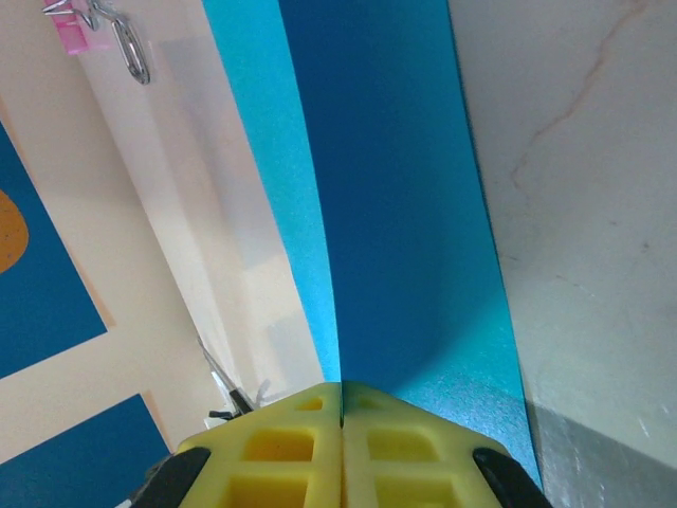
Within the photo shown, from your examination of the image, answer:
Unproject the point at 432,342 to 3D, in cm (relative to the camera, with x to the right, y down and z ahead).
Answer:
(2.2, 2.0, 9.4)

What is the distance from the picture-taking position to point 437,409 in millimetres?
105

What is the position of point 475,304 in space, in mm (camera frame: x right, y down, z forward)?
(28, 10, 84)

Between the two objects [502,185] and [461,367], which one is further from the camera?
[461,367]

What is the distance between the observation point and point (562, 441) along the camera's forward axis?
0.273 ft

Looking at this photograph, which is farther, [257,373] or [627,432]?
[257,373]

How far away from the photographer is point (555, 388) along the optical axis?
0.259 feet

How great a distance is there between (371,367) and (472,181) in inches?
1.90

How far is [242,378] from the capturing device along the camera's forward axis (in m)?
0.465

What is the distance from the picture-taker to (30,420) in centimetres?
63.1

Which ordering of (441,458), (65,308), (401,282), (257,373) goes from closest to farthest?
(441,458), (401,282), (257,373), (65,308)

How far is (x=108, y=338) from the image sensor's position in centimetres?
67.5

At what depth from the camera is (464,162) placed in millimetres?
73

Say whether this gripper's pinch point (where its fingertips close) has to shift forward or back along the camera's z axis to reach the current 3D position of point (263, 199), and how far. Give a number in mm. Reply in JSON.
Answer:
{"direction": "forward", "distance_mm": 82}

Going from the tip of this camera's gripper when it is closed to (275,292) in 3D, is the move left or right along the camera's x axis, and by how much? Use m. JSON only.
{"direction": "left", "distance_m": 0.033}

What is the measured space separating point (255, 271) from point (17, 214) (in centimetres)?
56.2

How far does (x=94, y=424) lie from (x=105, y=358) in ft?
0.369

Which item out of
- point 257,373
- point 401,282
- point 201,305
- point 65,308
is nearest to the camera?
point 401,282

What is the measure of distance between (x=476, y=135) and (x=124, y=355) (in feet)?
2.462

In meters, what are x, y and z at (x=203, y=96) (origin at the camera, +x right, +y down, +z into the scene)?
(-0.061, -0.072, 0.189)

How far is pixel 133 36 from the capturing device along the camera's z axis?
25.4 centimetres

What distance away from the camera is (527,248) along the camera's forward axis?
0.072 metres

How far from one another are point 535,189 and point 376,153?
28 mm

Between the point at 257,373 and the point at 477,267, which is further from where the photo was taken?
the point at 257,373

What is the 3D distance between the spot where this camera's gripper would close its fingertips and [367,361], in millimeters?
11

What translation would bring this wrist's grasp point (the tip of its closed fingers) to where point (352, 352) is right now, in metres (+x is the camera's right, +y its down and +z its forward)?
(0.002, -0.011, 0.001)

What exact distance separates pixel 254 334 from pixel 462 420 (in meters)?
0.224
